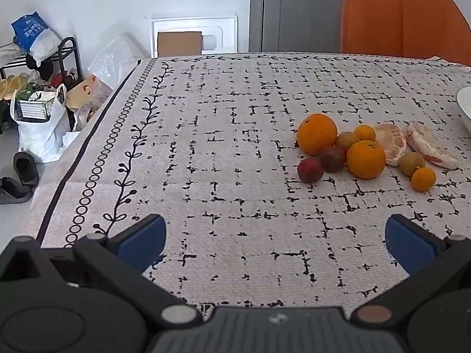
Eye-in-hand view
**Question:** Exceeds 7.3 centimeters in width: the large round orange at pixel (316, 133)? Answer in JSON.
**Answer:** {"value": false}

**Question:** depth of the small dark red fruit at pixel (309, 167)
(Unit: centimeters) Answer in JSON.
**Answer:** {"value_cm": 29.8}

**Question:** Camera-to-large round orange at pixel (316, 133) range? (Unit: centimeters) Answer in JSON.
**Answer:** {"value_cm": 32.6}

